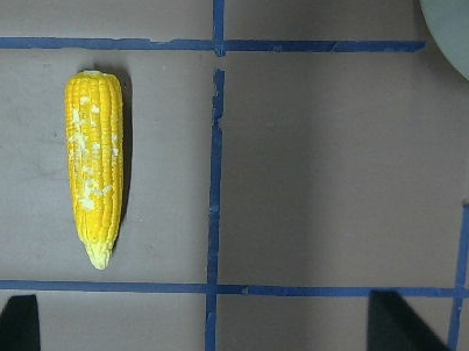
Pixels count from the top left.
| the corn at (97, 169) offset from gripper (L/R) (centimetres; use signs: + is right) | -7 |
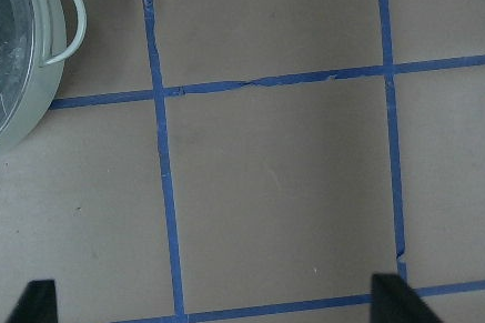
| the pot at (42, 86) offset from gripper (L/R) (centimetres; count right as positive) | -12 |
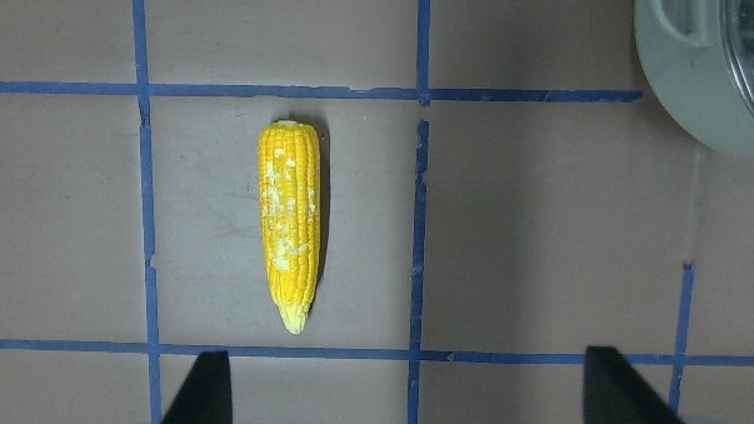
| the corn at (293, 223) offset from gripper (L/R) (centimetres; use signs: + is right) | -7 |
